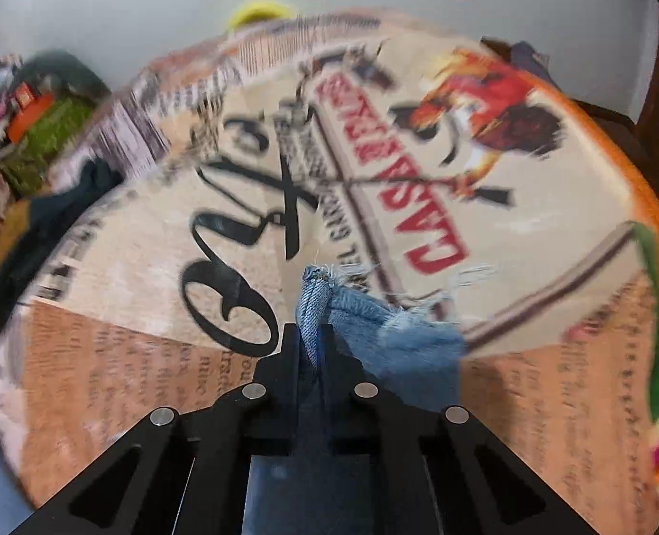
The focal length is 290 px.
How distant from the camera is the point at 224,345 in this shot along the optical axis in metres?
0.153

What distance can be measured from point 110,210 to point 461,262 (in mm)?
252

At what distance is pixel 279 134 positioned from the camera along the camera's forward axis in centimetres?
22.9

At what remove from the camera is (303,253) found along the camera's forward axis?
18.4cm

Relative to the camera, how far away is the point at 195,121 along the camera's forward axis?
0.340 meters

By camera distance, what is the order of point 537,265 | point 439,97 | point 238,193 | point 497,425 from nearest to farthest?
1. point 497,425
2. point 537,265
3. point 238,193
4. point 439,97

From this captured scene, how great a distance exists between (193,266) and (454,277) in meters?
0.155

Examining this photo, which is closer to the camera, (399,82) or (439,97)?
(439,97)

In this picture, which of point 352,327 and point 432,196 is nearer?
point 352,327

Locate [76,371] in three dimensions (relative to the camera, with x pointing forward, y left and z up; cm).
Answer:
(12.6, 15.9, -6.8)

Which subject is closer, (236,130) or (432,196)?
(432,196)

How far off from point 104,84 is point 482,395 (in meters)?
1.751

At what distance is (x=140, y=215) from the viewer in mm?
173

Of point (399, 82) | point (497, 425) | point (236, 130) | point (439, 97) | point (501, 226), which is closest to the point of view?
point (497, 425)

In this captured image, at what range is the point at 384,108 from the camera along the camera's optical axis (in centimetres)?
25.1

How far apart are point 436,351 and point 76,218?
0.366 metres

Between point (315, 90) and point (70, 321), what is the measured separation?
32.0 cm

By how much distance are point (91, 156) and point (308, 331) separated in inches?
21.91

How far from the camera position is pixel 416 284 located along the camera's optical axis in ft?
0.547

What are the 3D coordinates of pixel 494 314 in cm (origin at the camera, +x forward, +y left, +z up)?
(14.2, -9.2, -2.6)

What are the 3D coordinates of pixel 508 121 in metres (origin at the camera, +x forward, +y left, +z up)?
(0.194, -0.156, 0.122)

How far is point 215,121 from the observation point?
31.1 centimetres

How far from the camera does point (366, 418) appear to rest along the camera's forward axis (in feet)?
0.242
